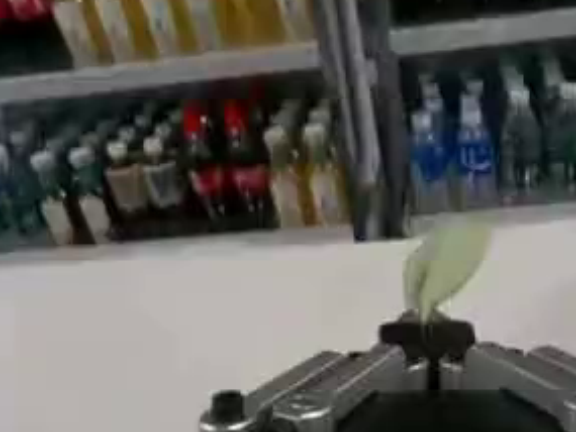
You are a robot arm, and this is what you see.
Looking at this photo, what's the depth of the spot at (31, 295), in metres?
Depth: 0.431 metres.

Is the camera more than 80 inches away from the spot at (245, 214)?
No.

